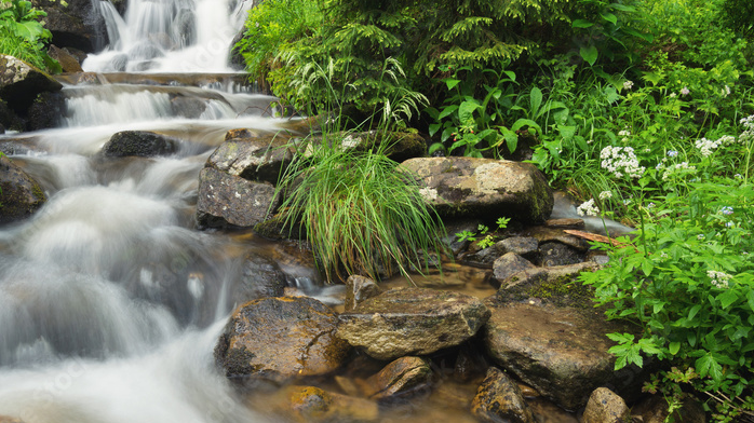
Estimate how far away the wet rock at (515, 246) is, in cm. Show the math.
Edge pixels: (492, 246), (538, 251)
True span ≈ 39.5 cm
Span in the image = √((538 − 492)² + (251 − 246)²) = 46 px
Focal length ≈ 540 px
Depth = focal length × true span / span in the image = 540 × 39.5 / 46 = 463.7 cm
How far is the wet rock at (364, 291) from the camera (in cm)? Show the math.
Edge pixels: (346, 291), (381, 291)
True span ≈ 27.6 cm
Span in the image = 381 − 346 = 35 px
Depth = focal length × true span / span in the image = 540 × 27.6 / 35 = 425.8 cm
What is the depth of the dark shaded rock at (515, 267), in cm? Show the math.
Edge pixels: (492, 277), (528, 260)
True span ≈ 31.5 cm
Span in the image = √((528 − 492)² + (277 − 260)²) = 40 px
Depth = focal length × true span / span in the image = 540 × 31.5 / 40 = 425.2 cm
